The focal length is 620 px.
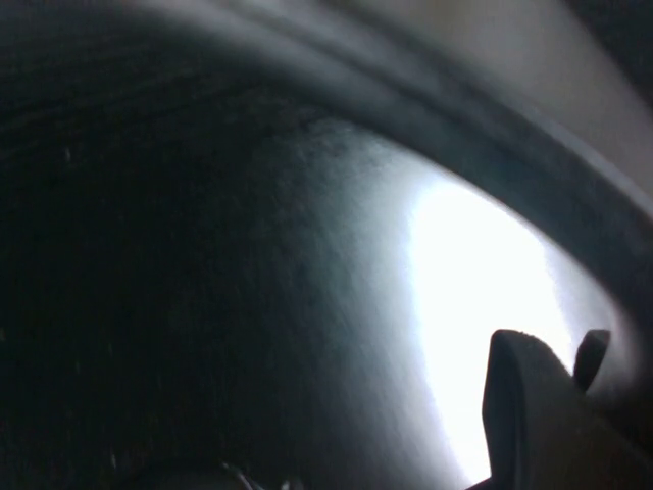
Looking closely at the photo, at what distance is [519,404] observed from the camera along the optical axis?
8.8 cm

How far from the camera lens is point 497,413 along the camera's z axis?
10.7 cm

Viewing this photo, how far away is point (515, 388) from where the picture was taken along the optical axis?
9.5 centimetres

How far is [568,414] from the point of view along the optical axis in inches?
3.29

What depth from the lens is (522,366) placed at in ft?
0.32
